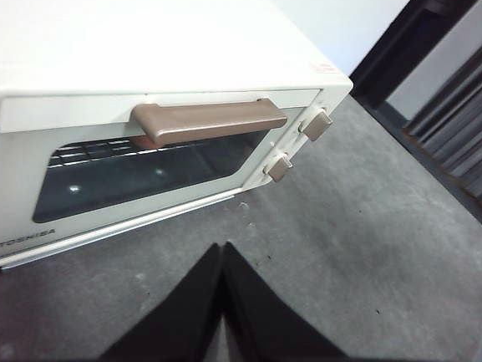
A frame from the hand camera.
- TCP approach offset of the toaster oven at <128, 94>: 12 centimetres
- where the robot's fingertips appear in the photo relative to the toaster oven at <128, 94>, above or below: below
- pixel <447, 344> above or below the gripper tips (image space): below
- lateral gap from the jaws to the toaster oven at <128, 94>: 6 centimetres left
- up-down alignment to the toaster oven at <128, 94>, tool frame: 3 centimetres up
